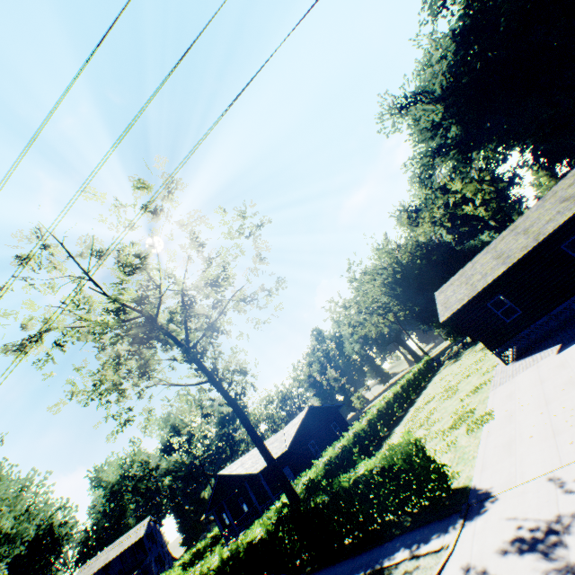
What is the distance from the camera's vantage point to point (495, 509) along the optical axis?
24.1 feet

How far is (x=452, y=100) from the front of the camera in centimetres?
3538

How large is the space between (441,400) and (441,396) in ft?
4.69

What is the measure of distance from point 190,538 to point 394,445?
97.2 m

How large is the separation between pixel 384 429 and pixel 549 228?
2180 cm

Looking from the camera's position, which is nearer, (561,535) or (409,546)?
(561,535)

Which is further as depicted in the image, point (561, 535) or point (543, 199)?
point (543, 199)

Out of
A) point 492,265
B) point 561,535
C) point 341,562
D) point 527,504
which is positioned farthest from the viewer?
point 492,265

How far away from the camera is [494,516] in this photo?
714 centimetres

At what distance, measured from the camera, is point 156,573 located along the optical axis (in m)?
43.8

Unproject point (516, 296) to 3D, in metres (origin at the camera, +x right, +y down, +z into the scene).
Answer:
(14.49, 0.60, 18.22)

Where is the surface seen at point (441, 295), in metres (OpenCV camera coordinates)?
(12.75, 0.63, 23.78)

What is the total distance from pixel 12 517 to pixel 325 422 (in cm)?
2944

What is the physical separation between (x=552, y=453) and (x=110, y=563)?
6181 centimetres

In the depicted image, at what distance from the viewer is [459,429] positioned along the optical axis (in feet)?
47.8

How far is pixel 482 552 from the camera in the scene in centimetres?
641

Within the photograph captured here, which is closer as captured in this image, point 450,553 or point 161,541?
point 450,553

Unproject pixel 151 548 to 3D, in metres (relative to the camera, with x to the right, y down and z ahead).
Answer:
(-21.93, 42.04, 46.31)

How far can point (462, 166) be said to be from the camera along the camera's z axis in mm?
36938

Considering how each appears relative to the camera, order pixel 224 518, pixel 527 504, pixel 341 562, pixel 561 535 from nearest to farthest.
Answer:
1. pixel 561 535
2. pixel 527 504
3. pixel 341 562
4. pixel 224 518

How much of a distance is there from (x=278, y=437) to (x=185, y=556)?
69.9ft

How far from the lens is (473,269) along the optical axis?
72.0ft

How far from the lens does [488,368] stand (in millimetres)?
21484
